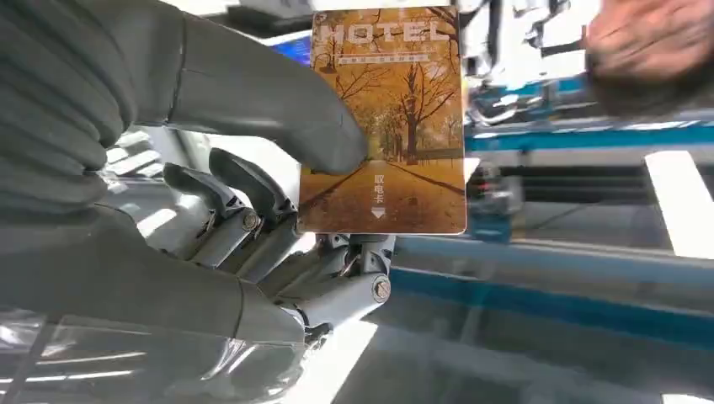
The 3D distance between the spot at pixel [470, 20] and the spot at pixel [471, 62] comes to 0.6 ft.
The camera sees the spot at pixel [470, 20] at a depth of 5.1 ft.
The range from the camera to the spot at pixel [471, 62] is 5.6 ft.
